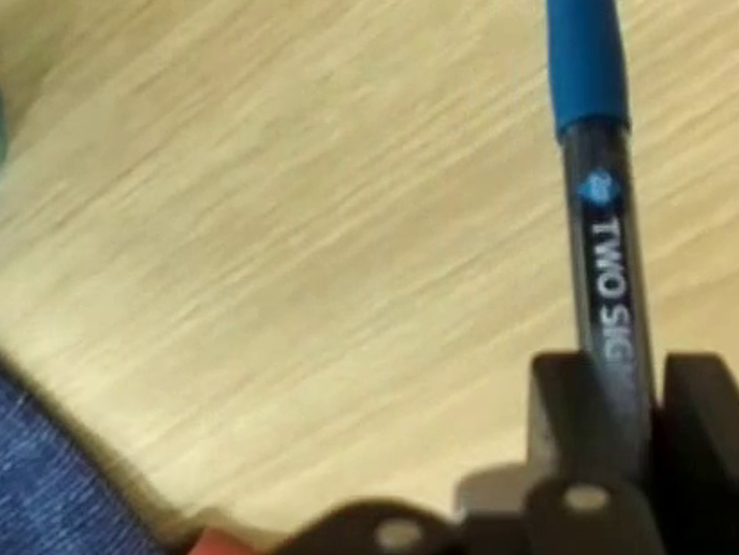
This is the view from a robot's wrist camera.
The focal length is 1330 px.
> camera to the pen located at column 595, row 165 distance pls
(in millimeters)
172 millimeters, roughly.
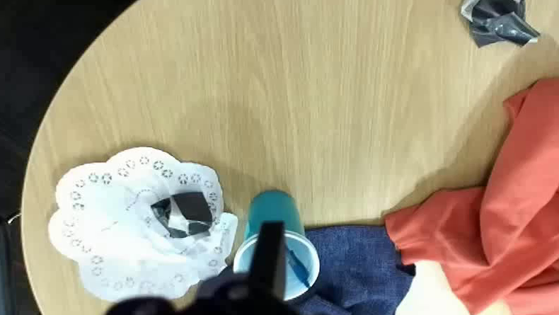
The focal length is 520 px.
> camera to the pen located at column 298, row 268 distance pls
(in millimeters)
611 millimeters, roughly.
